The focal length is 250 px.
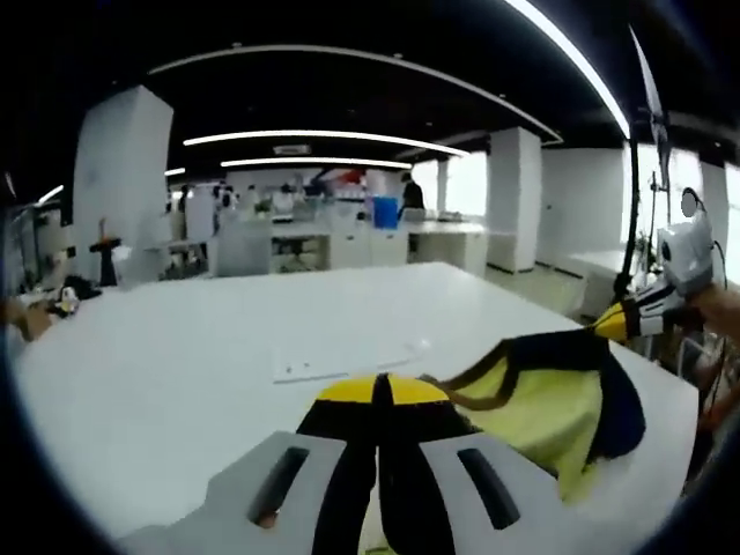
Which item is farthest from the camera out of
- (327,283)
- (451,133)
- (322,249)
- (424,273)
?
(451,133)

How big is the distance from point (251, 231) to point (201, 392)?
153.8 centimetres

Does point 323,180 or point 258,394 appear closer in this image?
point 258,394

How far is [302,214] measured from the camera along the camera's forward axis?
3799 millimetres

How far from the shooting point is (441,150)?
5.40m

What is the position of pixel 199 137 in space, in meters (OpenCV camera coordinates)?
(-3.686, -2.784, 3.412)

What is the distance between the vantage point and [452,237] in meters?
3.06

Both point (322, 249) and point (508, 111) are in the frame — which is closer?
point (322, 249)

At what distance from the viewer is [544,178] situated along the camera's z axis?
3.90m

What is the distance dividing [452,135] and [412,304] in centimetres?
514.3

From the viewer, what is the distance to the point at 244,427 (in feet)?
0.79

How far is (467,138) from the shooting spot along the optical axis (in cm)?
450.2

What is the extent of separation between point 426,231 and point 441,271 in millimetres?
1711

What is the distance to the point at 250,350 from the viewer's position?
16.15 inches

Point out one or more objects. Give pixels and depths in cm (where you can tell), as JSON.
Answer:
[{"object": "white table", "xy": [174, 359]}, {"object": "yellow shirt", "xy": [555, 405]}, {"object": "blue bin", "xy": [385, 212], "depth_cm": 259.4}, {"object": "person", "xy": [411, 191], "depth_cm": 453.7}]

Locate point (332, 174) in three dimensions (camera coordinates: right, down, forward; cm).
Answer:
(-116.4, -242.8, 559.2)

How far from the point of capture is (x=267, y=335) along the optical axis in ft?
1.55

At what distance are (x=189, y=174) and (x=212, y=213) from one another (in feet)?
14.75
